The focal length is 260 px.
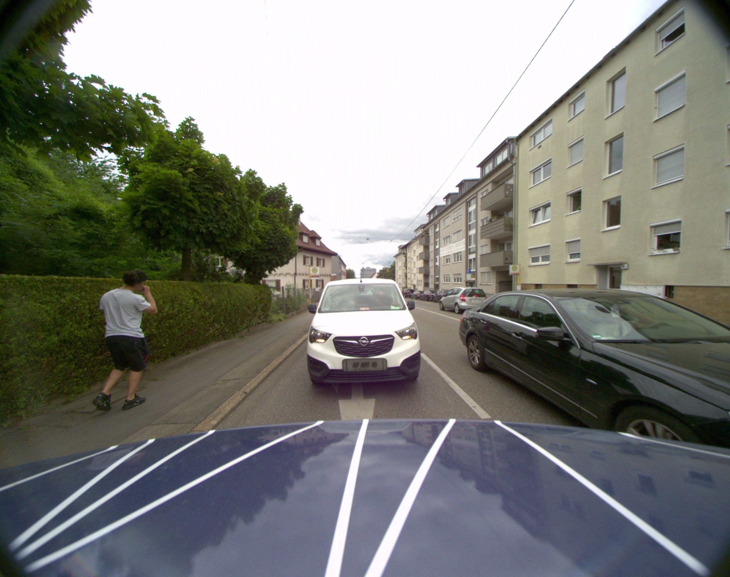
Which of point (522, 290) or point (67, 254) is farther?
point (522, 290)

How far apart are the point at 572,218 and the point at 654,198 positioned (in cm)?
427

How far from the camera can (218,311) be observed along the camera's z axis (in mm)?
6607

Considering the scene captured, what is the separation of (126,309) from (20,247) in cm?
772

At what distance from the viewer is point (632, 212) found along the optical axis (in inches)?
476

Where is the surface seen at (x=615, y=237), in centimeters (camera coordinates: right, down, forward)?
(1253, -270, 1290)

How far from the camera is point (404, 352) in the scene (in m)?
3.69

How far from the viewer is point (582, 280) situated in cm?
1482

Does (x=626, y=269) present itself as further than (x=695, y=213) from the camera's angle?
Yes

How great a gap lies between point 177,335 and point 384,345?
4361mm

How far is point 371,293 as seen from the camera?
499 centimetres

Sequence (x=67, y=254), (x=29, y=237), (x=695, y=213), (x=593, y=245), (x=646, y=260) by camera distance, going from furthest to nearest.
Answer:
(x=593, y=245) → (x=646, y=260) → (x=695, y=213) → (x=67, y=254) → (x=29, y=237)

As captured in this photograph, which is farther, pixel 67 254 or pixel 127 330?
pixel 67 254

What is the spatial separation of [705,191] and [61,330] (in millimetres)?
18072

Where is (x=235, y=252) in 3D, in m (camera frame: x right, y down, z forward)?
(-3.34, -0.98, 6.51)

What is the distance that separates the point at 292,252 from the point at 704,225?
52.1 ft

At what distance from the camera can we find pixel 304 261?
30.6 m

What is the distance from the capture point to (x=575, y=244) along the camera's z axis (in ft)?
50.7

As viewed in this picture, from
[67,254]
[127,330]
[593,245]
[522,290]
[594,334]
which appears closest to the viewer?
[127,330]

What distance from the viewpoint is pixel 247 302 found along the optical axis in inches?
334

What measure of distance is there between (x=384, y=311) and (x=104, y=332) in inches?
170

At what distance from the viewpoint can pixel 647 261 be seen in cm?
1150

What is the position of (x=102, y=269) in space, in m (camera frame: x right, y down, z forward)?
(-8.32, -0.68, 8.08)
